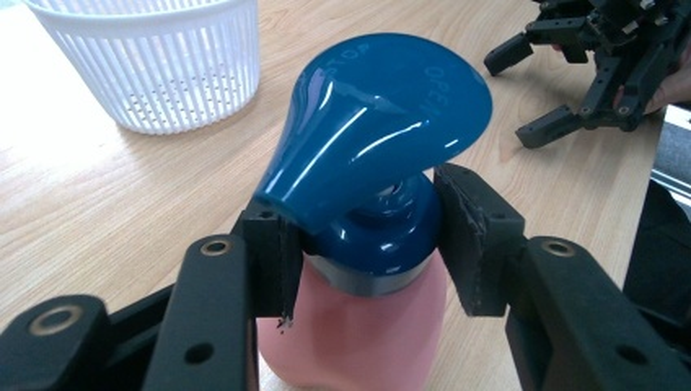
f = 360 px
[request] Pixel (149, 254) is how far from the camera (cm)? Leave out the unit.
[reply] 21.6
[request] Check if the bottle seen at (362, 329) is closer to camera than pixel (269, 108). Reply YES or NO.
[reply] YES
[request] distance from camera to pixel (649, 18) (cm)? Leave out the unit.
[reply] 23.5
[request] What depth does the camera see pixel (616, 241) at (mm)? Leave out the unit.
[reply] 239
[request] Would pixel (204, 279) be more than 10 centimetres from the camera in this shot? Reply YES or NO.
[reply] NO
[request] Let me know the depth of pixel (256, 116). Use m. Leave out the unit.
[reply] 0.292
